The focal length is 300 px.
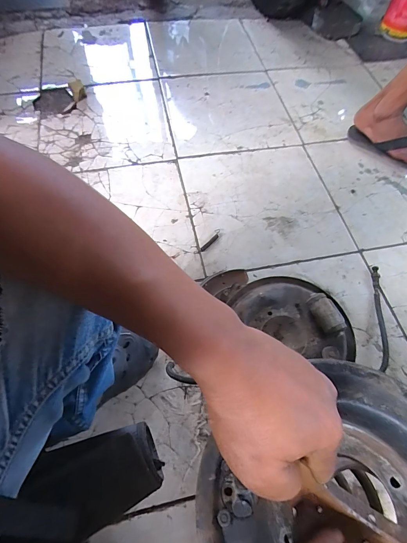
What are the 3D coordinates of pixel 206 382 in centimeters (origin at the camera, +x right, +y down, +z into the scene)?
(0.2, 6.4, 17.5)

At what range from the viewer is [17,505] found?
267 millimetres

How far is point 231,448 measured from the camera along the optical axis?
172mm

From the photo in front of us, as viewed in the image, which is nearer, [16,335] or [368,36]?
[16,335]

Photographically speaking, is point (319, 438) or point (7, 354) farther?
point (7, 354)

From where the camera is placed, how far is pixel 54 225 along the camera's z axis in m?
0.175

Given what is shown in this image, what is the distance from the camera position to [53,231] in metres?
0.176

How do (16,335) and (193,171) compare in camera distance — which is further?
(193,171)

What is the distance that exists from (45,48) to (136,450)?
4.087ft

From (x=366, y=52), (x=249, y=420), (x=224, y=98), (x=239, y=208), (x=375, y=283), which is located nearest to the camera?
(x=249, y=420)

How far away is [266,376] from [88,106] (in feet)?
3.463

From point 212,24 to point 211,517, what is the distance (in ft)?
4.834

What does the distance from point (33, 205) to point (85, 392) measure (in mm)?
335

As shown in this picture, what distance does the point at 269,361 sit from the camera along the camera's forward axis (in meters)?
0.184

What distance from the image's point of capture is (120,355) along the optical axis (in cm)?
56.6

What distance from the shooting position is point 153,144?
3.136 ft

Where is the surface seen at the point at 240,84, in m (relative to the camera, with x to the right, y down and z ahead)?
(0.123, -0.631, 1.014)

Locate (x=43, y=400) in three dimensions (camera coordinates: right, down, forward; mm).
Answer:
(-139, 112, 261)

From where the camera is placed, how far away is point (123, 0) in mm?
994

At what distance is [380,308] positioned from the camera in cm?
68.6

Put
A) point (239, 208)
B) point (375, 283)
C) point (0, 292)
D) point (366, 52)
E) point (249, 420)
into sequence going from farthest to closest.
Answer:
point (366, 52) → point (239, 208) → point (375, 283) → point (0, 292) → point (249, 420)

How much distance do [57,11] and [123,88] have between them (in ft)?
1.100

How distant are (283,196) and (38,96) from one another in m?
0.845
